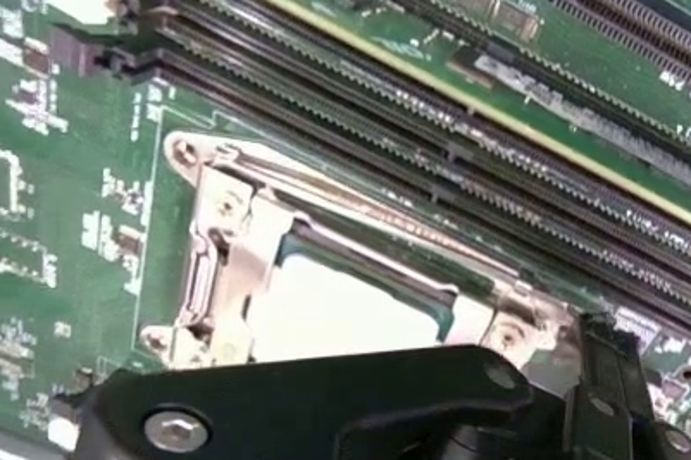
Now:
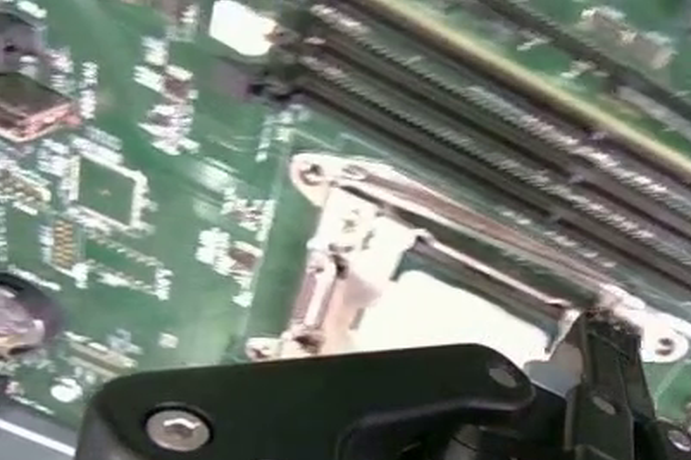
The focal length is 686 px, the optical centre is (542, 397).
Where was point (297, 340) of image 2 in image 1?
[187, 328]
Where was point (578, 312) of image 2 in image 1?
[470, 299]
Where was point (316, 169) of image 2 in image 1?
[190, 149]
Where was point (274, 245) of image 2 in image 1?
[157, 229]
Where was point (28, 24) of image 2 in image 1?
out of view
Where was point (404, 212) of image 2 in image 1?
[282, 194]
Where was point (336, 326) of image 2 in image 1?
[225, 313]
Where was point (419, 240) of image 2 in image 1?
[298, 222]
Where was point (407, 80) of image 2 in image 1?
[271, 53]
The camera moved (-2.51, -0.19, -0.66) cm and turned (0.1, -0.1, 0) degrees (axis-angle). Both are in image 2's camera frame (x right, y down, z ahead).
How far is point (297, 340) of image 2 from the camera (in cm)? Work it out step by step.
Match in image 1: (187, 328)
Lens distortion: small
With the camera's turn undone = (187, 328) rotated by (-0.1, 0.1, 0) degrees = (189, 329)
Shift in x = 189 - 297 = -108 px
Pixels from centre = 189 - 542 = -353 px
Depth = (focal length × move right - pixels from centre × move ahead) / shift = (686 × (-2.51) - (-353) × (-0.66)) / (-108) = (-1721.86 - 232.98) / (-108) = -1954.84 / (-108) = 18.1 cm
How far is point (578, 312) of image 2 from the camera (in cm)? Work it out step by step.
Match in image 1: (470, 299)
Lens distortion: small
With the camera's turn undone = (470, 299) rotated by (-0.1, 0.1, 0) degrees = (471, 300)
Shift in x = 471 - 578 = -107 px
Pixels from centre = 471 - 542 = -71 px
Depth = (focal length × move right - pixels from centre × move ahead) / shift = (686 × (-2.51) - (-71) × (-0.66)) / (-107) = (-1721.86 - 46.86) / (-107) = -1768.72 / (-107) = 16.5 cm
